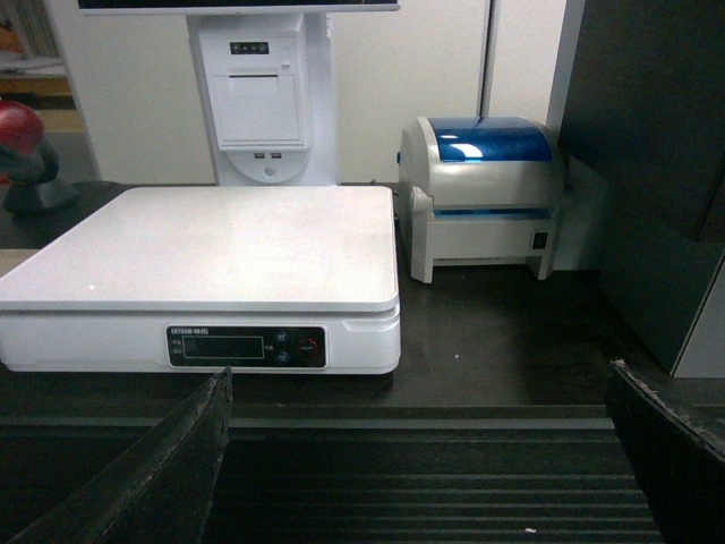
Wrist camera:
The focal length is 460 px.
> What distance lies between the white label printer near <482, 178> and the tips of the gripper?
approximately 0.431 m
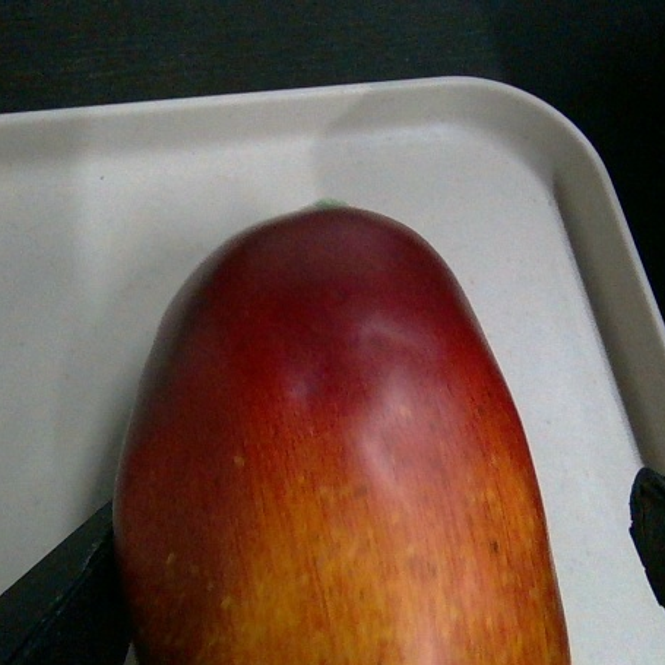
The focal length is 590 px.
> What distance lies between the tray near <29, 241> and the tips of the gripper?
approximately 0.099 m
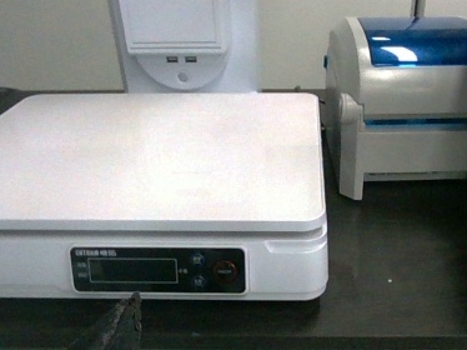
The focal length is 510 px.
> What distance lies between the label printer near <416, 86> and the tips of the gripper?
approximately 0.430 m
